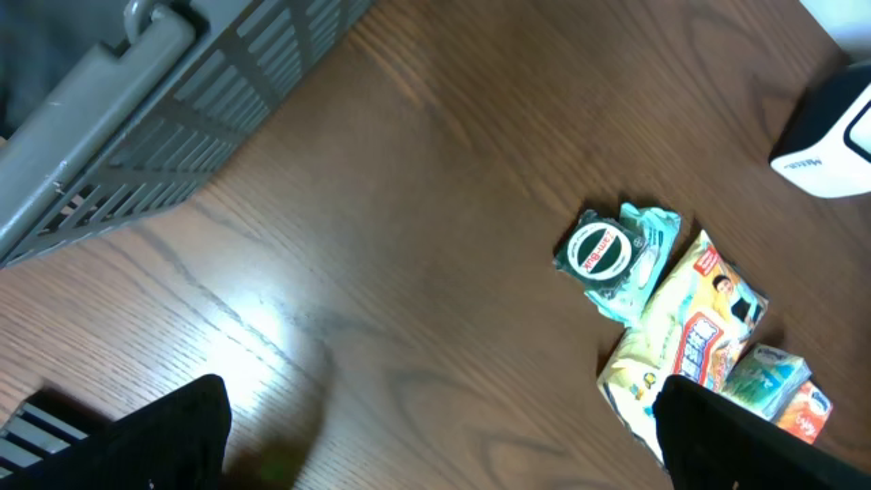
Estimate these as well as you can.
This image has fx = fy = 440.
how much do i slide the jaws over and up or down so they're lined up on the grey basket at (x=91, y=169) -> left 105 mm, up 34 mm
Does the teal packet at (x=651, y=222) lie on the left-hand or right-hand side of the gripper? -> right
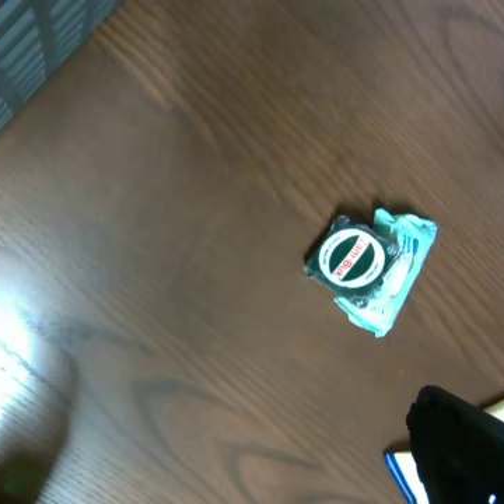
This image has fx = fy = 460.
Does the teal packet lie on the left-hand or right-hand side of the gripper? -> right
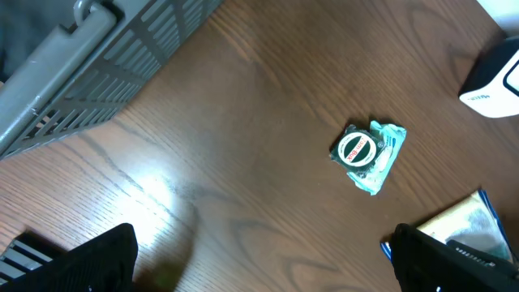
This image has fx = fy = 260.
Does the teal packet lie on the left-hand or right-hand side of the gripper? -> right
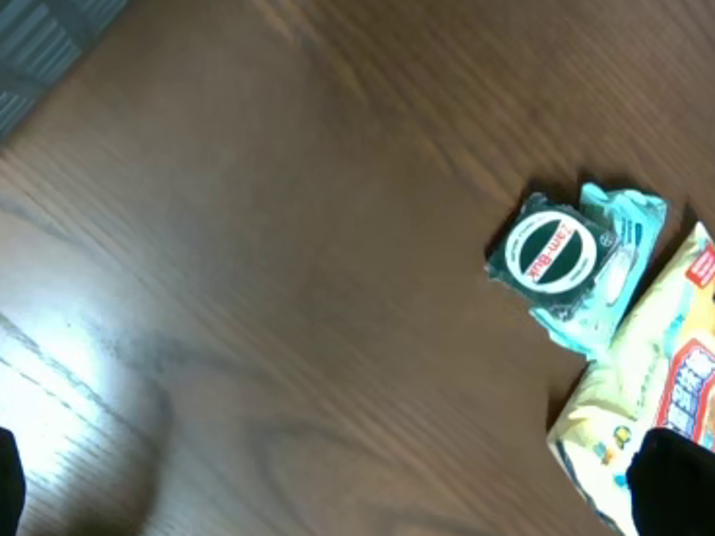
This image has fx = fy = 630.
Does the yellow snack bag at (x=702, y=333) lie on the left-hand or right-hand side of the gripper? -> right
